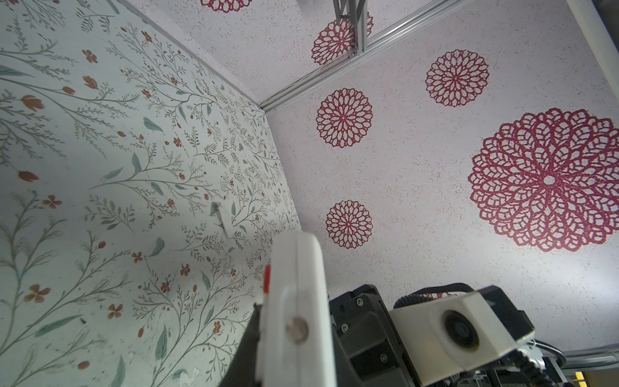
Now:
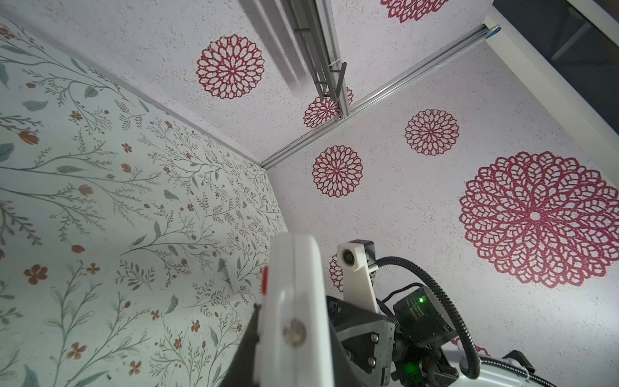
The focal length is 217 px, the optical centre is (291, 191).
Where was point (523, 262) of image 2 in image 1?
[524, 225]
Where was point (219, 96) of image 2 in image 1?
[210, 6]
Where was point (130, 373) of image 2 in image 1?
[110, 316]
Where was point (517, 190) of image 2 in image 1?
[538, 151]
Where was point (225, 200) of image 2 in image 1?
[219, 139]
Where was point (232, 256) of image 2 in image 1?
[226, 200]
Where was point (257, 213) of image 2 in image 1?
[254, 158]
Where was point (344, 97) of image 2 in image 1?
[363, 26]
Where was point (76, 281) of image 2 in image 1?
[29, 214]
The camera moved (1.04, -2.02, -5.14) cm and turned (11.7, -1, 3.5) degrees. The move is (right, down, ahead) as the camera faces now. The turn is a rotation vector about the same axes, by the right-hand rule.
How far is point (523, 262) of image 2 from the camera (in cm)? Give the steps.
Same point in image 1: (524, 225)
Lens distortion: small
With the camera's turn undone = (524, 225) rotated by (-11.7, 1, -3.5) degrees = (547, 258)
Shift in x = 547 - 523 = 24 px
Pixels from centre = 547 - 291 = 256 px
Depth = (focal length * move right - pixels from centre * move ahead) / shift = (217 * 1.04 - 256 * (-5.14)) / 24 = (225.68 - (-1315.84)) / 24 = 1541.52 / 24 = 64.2 cm
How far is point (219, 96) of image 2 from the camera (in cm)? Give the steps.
Same point in image 1: (210, 6)
Lens distortion: small, but non-square pixels can throw off triangulation
Depth ~ 59.7 cm
